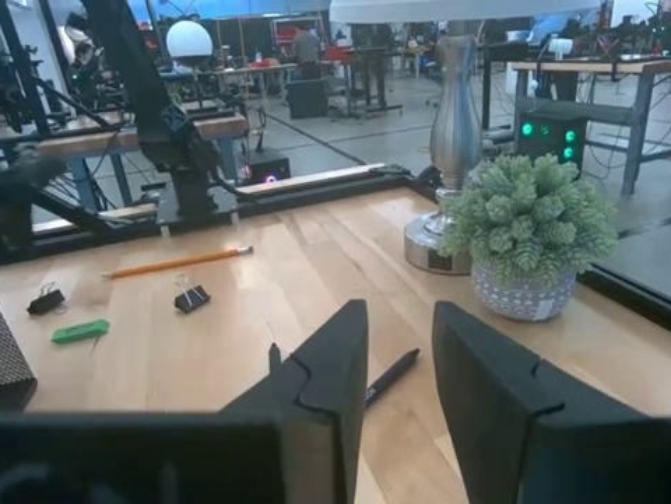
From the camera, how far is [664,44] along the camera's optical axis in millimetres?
2734

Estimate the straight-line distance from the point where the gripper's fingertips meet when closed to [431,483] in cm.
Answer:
21.0

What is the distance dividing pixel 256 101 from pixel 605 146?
3.145 m

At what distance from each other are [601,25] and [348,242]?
319.9 centimetres

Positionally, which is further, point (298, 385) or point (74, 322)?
point (74, 322)

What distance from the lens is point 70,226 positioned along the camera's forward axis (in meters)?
0.761

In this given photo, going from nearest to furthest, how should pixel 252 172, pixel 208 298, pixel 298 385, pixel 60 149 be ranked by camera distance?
pixel 298 385
pixel 208 298
pixel 60 149
pixel 252 172

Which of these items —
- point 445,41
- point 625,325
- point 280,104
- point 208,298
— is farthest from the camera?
point 280,104

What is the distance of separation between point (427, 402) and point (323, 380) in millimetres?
293

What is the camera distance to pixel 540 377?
0.218 feet

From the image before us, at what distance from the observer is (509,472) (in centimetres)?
6.4

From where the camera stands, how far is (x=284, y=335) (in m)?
0.440

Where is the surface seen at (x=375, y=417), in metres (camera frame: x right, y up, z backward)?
(0.029, -0.121, -0.328)

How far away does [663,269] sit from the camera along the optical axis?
2110 millimetres

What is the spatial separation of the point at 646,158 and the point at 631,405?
3.523m

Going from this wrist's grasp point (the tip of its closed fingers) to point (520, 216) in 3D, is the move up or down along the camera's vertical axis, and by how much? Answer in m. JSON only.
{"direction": "up", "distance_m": 0.048}

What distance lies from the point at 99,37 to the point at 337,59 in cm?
436.2

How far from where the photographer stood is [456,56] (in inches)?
18.29

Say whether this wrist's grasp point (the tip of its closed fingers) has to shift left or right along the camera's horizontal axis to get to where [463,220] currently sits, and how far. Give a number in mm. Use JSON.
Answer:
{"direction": "right", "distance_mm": 101}

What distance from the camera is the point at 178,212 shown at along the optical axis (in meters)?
0.752

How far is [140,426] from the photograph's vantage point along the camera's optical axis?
0.117 feet

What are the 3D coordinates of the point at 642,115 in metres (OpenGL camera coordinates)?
(1.920, 0.853, -2.698)

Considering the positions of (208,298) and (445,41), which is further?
(208,298)

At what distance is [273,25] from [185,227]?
4.171 m

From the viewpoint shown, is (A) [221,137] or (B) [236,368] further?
(A) [221,137]

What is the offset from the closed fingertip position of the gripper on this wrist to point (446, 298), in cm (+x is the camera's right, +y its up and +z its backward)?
(10.0, -3.1, -36.1)

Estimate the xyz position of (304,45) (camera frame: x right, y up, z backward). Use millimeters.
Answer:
(-307, 2043, -4492)
